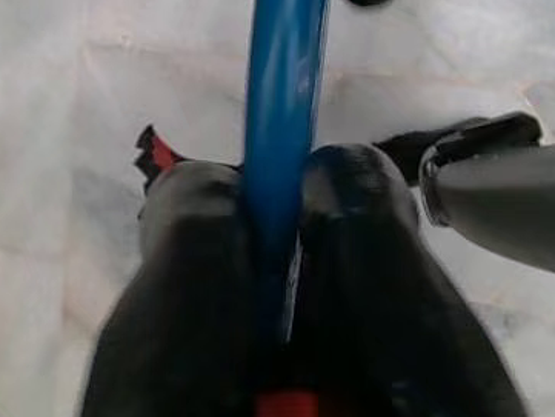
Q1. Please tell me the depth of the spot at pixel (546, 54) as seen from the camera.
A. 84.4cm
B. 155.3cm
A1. A.

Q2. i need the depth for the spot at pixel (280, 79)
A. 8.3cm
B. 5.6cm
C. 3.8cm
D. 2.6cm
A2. A.

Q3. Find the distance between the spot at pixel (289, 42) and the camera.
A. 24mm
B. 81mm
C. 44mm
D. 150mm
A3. B.

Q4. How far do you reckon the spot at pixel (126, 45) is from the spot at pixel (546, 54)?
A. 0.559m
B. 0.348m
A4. A.

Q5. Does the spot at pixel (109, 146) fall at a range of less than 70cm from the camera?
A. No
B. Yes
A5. A.

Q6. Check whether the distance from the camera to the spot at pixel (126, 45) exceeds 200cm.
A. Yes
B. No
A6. B.

